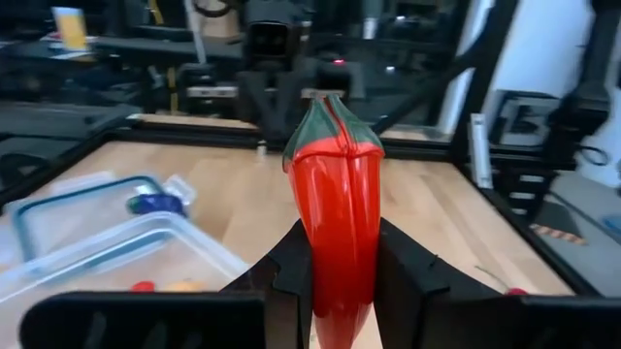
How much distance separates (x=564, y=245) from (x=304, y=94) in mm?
2160

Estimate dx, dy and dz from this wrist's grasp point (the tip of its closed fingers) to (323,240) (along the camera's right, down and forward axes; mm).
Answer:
(-7, -2, -27)

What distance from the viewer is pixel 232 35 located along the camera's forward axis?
1079mm

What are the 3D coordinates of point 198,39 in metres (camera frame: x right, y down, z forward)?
(-0.317, -0.382, 0.861)

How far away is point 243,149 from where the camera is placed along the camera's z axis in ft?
2.108

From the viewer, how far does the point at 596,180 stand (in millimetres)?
2717

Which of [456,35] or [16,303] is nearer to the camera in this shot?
[16,303]

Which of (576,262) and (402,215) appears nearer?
(402,215)

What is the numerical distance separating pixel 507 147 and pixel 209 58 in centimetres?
79.6

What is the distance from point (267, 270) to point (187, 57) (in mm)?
948

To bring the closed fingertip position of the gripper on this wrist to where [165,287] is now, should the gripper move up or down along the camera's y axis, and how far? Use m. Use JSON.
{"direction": "down", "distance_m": 0.093}

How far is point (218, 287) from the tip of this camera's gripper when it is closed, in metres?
0.259

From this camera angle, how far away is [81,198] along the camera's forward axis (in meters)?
0.434

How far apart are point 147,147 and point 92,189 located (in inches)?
6.84

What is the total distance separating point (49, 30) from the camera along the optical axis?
1.963 m

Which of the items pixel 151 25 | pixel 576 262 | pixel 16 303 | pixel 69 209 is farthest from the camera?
pixel 576 262

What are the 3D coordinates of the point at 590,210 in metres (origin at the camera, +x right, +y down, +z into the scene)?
(1.997, 0.239, 2.240)

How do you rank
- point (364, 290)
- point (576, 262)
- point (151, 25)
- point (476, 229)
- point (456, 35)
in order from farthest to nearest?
point (456, 35) > point (576, 262) > point (151, 25) > point (476, 229) > point (364, 290)

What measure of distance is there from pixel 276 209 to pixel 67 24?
6.277 ft

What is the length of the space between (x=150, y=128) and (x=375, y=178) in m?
0.682

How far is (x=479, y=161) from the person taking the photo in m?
0.603

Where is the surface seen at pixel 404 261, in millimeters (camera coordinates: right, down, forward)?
(21, 20, 73)

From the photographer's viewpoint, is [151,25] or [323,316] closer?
[323,316]

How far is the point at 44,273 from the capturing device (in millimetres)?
280

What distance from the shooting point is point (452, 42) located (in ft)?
10.532

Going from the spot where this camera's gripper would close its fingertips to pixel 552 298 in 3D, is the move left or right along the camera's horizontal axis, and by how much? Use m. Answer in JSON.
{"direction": "right", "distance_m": 0.018}

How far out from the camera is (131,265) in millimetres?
338
